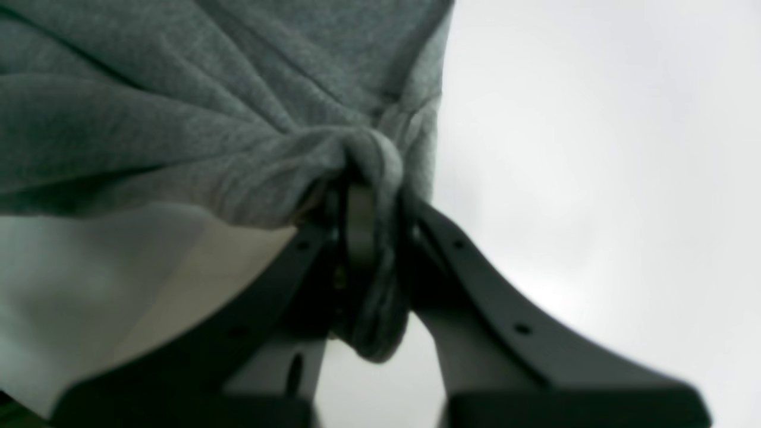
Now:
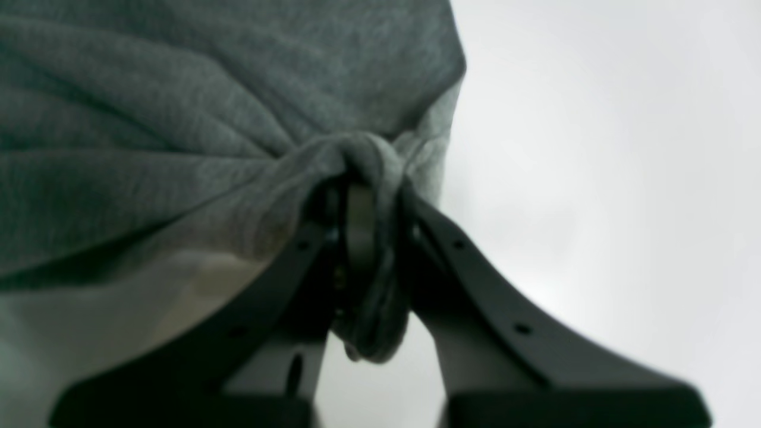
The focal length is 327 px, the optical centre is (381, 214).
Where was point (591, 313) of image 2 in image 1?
[599, 288]
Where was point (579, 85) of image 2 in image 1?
[594, 44]
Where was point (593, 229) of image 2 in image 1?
[604, 199]
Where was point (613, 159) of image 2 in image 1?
[628, 124]
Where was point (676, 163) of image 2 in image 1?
[696, 130]
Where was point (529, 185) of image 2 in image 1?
[536, 151]
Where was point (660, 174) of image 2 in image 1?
[679, 142]
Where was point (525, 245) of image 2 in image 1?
[530, 215]
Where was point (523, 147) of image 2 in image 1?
[531, 111]
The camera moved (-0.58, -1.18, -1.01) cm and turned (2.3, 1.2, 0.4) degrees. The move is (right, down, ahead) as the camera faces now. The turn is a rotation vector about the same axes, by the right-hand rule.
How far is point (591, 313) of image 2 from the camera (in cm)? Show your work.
Same point in image 1: (599, 288)
Lens distortion: small
With the camera's turn undone = (599, 288) rotated by (-2.3, -1.2, -0.4) degrees = (592, 299)
Disparity in y = 299 − 313 = -14 px
Pixels from centre = 299 − 214 = 85 px
Depth = (focal length × move down − pixels from centre × move ahead) / disparity = (327 × (-1.18) − 85 × (-1.01)) / (-14) = (-385.86 − (-85.85)) / (-14) = -300.01 / (-14) = 21.4 cm
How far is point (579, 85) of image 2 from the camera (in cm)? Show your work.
Same point in image 1: (594, 44)
Lens distortion: small
With the camera's turn undone = (594, 44) rotated by (-2.3, -1.2, -0.4) degrees = (579, 61)
Disparity in y = 61 − 85 = -24 px
Pixels from centre = 61 − 214 = -153 px
Depth = (focal length × move down − pixels from centre × move ahead) / disparity = (327 × (-1.18) − (-153) × (-1.01)) / (-24) = (-385.86 − 154.53) / (-24) = -540.39 / (-24) = 22.5 cm
